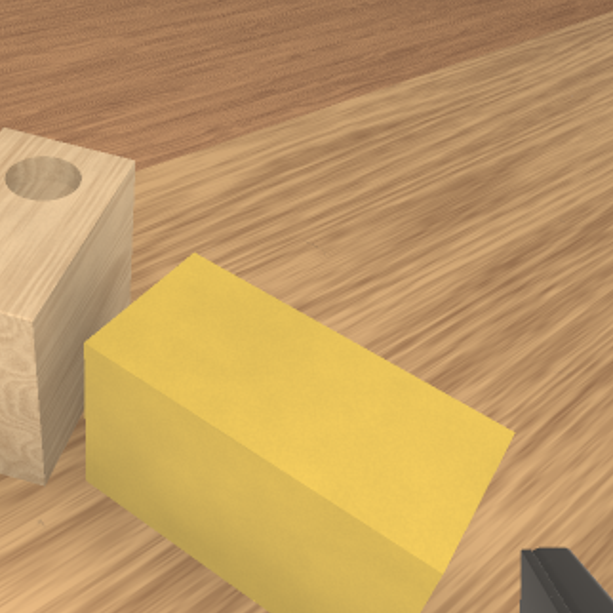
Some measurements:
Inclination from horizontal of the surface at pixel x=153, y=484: 90°
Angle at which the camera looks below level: 44°
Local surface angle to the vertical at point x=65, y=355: 0°
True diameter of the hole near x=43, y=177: 0.8 inches
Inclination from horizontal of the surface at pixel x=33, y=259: 0°
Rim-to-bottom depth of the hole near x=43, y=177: 0.4 inches
